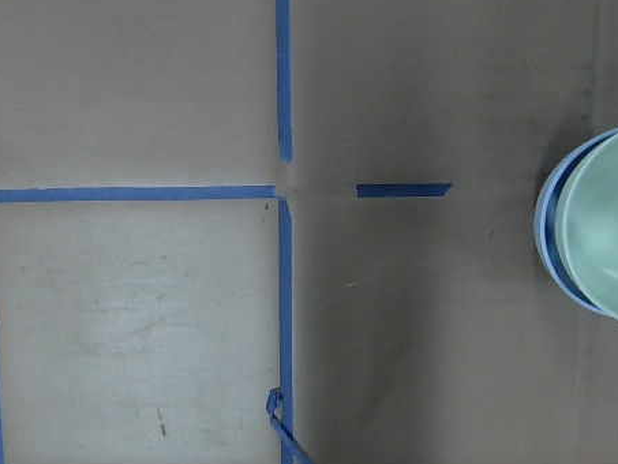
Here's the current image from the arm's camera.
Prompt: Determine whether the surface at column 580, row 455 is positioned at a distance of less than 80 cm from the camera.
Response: yep

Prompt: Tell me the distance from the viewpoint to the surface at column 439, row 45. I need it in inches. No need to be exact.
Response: 19 in

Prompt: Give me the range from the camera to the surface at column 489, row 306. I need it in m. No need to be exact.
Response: 0.51 m

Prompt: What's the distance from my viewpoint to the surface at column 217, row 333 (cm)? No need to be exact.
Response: 50 cm

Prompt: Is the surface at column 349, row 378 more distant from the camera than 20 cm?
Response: yep

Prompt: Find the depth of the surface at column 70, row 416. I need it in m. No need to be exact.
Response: 0.50 m

